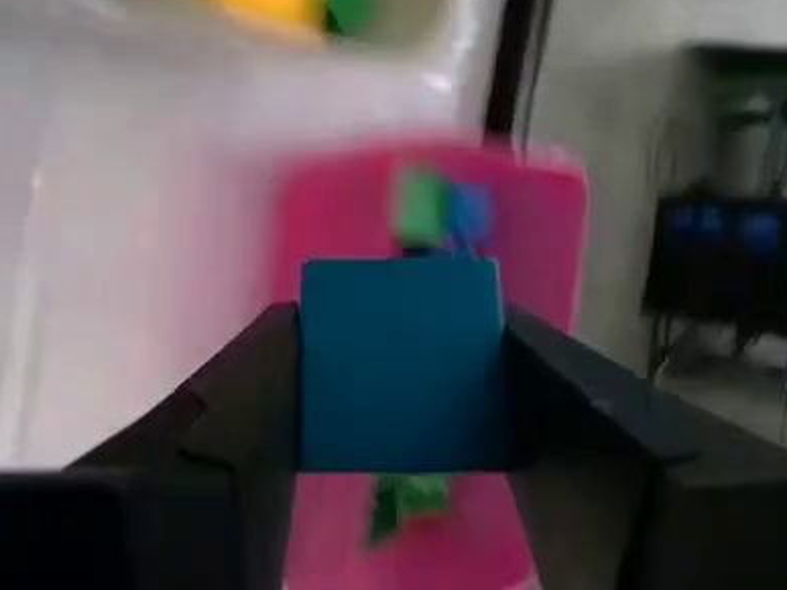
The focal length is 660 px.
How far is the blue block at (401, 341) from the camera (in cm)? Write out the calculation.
True span ≈ 2.9 cm
Edges: (398, 258), (406, 474)
Apparent span = √((406 − 398)² + (474 − 258)²) = 216 px
Distance = focal length × true span ÷ apparent span = 660 × 2.9 ÷ 216 = 8.9 cm
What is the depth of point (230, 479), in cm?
5.8
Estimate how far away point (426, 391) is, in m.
0.088
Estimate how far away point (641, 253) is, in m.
2.510
